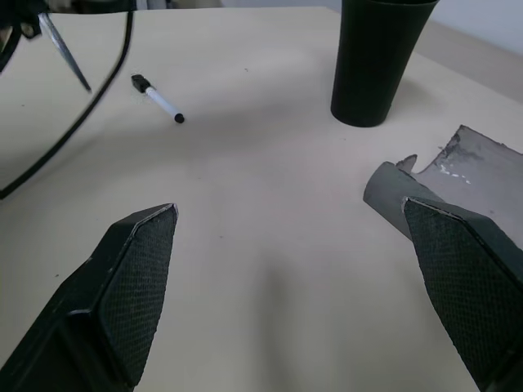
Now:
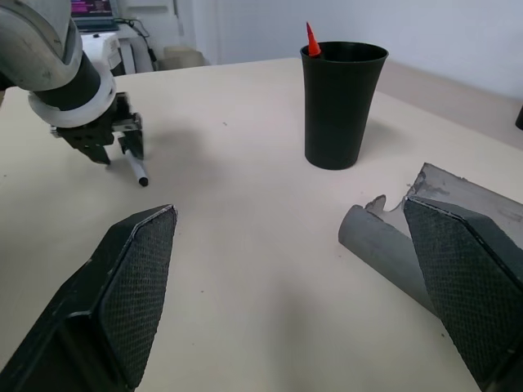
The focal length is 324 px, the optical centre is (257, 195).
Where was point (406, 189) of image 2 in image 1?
[437, 152]
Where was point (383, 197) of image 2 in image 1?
[414, 157]
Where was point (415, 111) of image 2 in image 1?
[450, 71]
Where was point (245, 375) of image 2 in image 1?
[264, 323]
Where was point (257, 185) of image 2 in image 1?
[280, 137]
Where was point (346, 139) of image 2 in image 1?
[379, 93]
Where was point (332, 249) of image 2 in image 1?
[355, 207]
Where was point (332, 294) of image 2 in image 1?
[354, 252]
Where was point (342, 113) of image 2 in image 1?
[379, 64]
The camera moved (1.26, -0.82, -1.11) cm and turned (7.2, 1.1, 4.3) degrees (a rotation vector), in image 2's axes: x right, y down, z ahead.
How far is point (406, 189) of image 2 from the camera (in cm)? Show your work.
Same point in image 1: (437, 152)
Lens distortion: small
Corrected for the turn = (437, 152) rotated by (-7.2, -1.1, -4.3) degrees = (425, 180)
Parallax in x = 425 - 406 = 19 px
Pixels from centre = 425 - 257 = 168 px
Depth = (focal length * move right - pixels from centre * move ahead) / parallax = (324 * 1.26 - 168 * (-1.11)) / 19 = (408.24 - (-186.48)) / 19 = 594.72 / 19 = 31.3 cm
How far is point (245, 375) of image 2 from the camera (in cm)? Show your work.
Same point in image 1: (264, 323)
Lens distortion: small
Corrected for the turn = (264, 323) rotated by (-7.2, -1.1, -4.3) degrees = (270, 372)
Parallax in x = 270 - 245 = 25 px
Pixels from centre = 270 - 257 = 13 px
Depth = (focal length * move right - pixels from centre * move ahead) / parallax = (324 * 1.26 - 13 * (-1.11)) / 25 = (408.24 - (-14.43)) / 25 = 422.67 / 25 = 16.9 cm
